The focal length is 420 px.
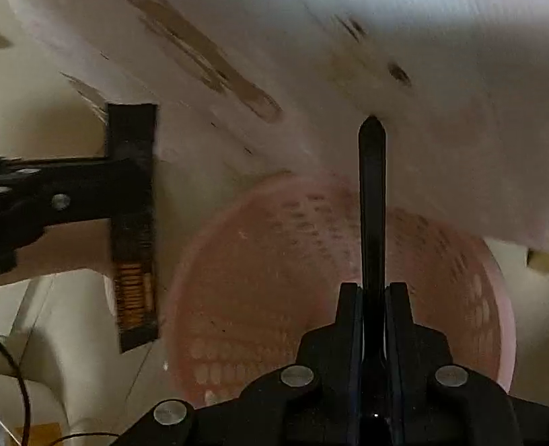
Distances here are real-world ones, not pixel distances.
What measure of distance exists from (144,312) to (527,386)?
40.8 centimetres

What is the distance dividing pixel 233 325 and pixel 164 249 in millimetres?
264

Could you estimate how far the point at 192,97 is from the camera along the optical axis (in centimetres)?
21.9

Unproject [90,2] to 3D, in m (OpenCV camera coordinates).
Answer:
(-0.094, -0.099, 0.163)

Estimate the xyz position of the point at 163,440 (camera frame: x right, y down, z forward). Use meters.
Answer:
(-0.022, 0.040, 0.067)

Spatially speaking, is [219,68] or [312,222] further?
[312,222]

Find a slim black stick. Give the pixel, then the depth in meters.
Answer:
(371,205), 0.108 meters

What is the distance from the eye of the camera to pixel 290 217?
345mm

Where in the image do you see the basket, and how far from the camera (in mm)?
(272, 295), 412 mm

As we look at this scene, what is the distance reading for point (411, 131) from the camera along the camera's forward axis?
0.12 meters

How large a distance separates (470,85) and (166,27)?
0.12 meters

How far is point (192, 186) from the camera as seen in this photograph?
0.61 m

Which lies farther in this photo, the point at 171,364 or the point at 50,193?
the point at 171,364

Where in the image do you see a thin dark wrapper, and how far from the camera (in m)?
(134, 232), 0.157 m

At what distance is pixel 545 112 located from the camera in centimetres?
7.2

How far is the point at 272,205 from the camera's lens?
32.6cm

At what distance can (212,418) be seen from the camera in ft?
0.26

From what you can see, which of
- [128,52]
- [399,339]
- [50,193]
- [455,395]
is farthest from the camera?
[128,52]

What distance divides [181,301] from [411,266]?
0.756 feet

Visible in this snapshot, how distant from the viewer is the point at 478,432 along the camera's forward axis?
0.06m
